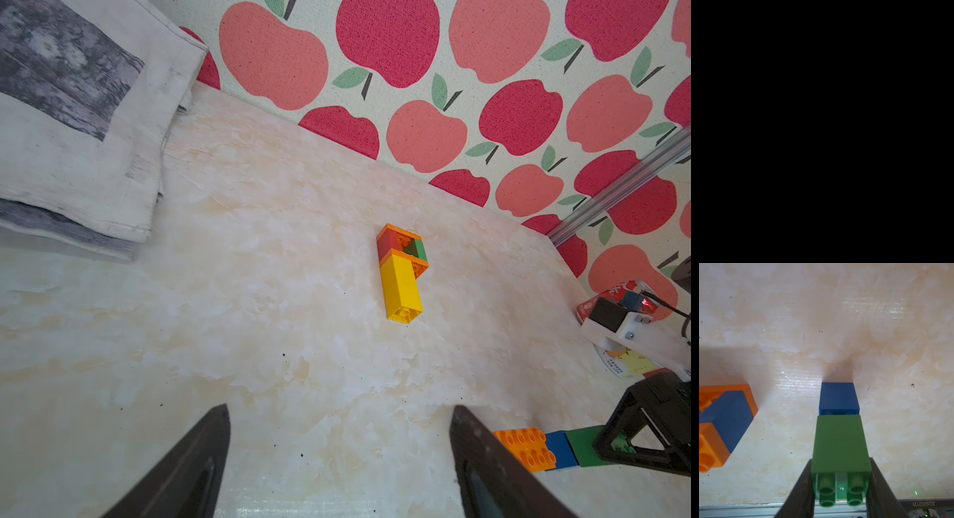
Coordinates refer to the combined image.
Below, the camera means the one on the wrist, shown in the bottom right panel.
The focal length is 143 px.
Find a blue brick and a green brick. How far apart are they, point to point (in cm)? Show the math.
Blue brick: pixel (838, 398), depth: about 11.7 cm
Green brick: pixel (840, 440), depth: about 7.6 cm
Difference in the image plane: about 1.7 cm
Depth difference = 11.7 - 7.6 = 4.1 cm
Distance = sqrt(difference in the image plane^2 + depth difference^2) = sqrt(1.7^2 + 4.1^2) = 4.4 cm
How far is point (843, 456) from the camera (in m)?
0.069
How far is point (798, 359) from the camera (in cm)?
12.9
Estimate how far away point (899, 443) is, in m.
0.191
